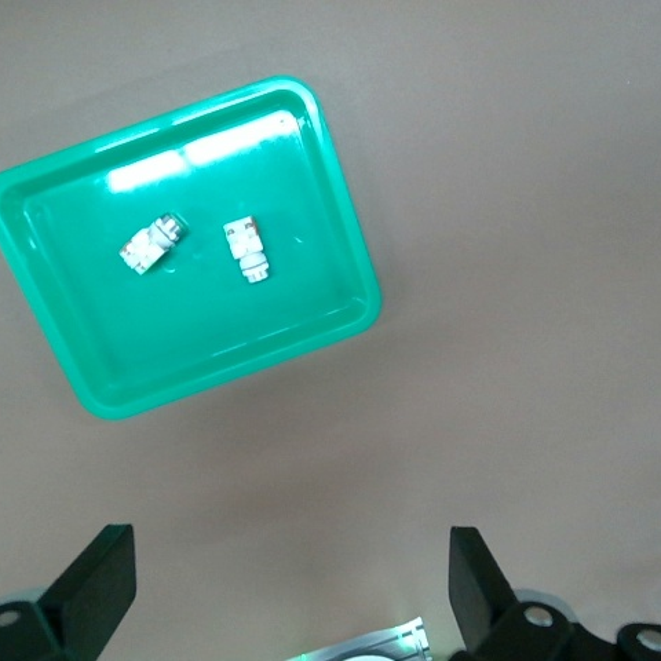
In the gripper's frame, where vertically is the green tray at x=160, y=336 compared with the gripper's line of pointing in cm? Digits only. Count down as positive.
-3

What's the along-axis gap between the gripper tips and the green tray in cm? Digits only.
41

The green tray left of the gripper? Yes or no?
yes

